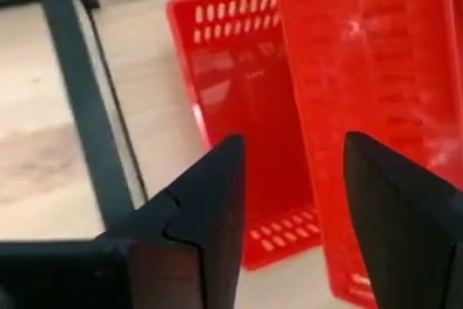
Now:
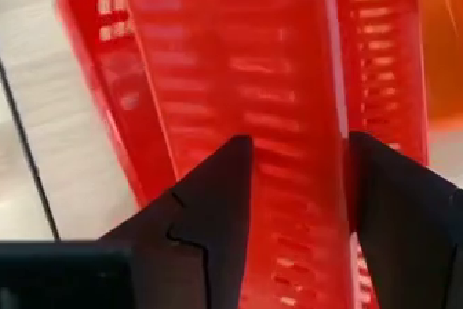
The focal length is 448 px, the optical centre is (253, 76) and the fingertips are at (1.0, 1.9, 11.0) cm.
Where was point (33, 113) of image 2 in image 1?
[130, 104]
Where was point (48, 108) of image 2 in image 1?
[140, 101]
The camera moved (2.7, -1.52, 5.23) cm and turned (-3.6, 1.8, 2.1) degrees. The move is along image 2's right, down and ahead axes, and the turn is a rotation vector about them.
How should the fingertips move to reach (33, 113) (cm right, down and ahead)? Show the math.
Match in image 1: (130, 104)
Lens distortion: small
Corrected for the turn = (130, 104) rotated by (3.6, -1.8, -2.1) degrees = (116, 81)
Disparity in x = 116 - 33 = 83 px
Pixels from centre = 116 - 253 = -137 px
Depth = (focal length × move right - pixels from centre × move ahead) / disparity = (448 × 2.7 - (-137) × 5.23) / 83 = (1209.6 - (-716.51)) / 83 = 1926.11 / 83 = 23.2 cm
Right of the camera = (x - centre x) × depth / focal length = (33 - 253) × 23.2 / 448 = -11.4 cm
Down from the camera = (y - centre y) × depth / focal length = (113 - 76) × 23.2 / 448 = 1.9 cm
Offset = (right, down, depth) - fingertips = (-11.4, 1.9, 23.2) - (1.0, 1.9, 11.0) = (-12.4, 0.0, 12.2) cm
If I closed now, would that point be between the fingertips? no
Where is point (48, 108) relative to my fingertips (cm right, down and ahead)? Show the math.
Match in image 1: (140, 101)
Lens distortion: small
Corrected for the turn = (140, 101) rotated by (3.6, -1.8, -2.1) degrees = (126, 77)
Disparity in x = 126 - 48 = 78 px
Pixels from centre = 126 - 253 = -127 px
Depth = (focal length × move right - pixels from centre × move ahead) / disparity = (448 × 2.7 - (-127) × 5.23) / 78 = (1209.6 - (-664.21)) / 78 = 1873.81 / 78 = 24.0 cm
Right of the camera = (x - centre x) × depth / focal length = (48 - 253) × 24.0 / 448 = -11.0 cm
Down from the camera = (y - centre y) × depth / focal length = (108 - 76) × 24.0 / 448 = 1.7 cm
Offset = (right, down, depth) - fingertips = (-11.0, 1.7, 24.0) - (1.0, 1.9, 11.0) = (-12.0, -0.2, 13.0) cm
If I closed now, would that point be between the fingertips? no
